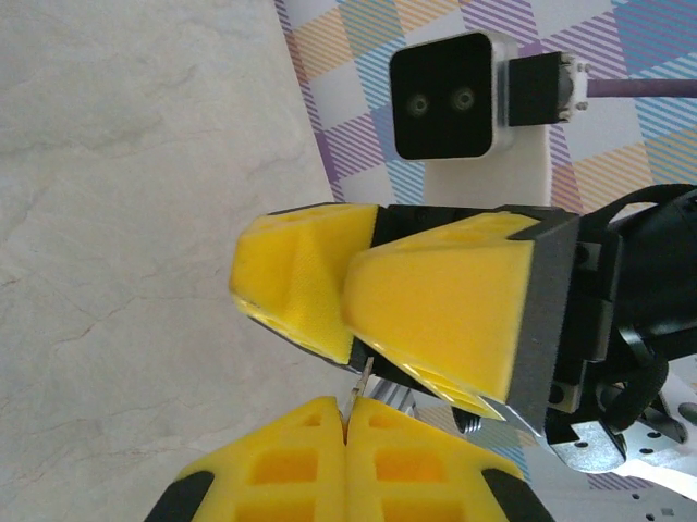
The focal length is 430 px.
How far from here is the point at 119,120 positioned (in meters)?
0.351

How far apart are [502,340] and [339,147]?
695 millimetres

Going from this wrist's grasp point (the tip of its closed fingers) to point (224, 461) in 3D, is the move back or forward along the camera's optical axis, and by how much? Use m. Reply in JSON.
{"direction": "back", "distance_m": 0.027}

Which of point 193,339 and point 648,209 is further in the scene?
point 193,339

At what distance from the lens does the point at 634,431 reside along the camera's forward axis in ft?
0.730

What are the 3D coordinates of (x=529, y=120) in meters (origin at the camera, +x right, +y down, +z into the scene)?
(0.064, -0.048, 0.145)

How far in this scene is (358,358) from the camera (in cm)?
15.3

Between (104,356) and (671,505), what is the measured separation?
0.463 meters

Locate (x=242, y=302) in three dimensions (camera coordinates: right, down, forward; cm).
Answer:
(-2.6, 1.1, 11.2)

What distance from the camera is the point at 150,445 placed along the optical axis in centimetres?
31.0

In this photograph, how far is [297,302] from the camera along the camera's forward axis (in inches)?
4.88

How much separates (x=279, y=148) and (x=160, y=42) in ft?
0.628

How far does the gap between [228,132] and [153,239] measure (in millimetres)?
181

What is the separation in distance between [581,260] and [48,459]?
30.0 cm

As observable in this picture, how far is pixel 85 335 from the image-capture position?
287 mm

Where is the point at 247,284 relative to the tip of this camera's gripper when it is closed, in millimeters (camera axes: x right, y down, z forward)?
(-25, -30, 16)

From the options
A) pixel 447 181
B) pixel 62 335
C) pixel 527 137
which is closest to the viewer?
pixel 527 137

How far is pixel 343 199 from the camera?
75.8 cm

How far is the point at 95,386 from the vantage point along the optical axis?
285 millimetres

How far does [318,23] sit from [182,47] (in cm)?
34.6

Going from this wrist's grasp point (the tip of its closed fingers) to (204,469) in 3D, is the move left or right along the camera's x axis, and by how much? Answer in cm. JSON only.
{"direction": "left", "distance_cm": 2.2}

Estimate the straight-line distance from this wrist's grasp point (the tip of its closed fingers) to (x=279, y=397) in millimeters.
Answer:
380

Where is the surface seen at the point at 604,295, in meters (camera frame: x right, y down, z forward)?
(0.081, 0.010, 0.131)

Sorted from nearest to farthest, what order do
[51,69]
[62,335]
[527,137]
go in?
[527,137] < [62,335] < [51,69]

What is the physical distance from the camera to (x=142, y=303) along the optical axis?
1.086ft

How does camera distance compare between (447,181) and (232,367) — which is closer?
(447,181)

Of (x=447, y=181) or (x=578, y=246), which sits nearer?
(x=578, y=246)
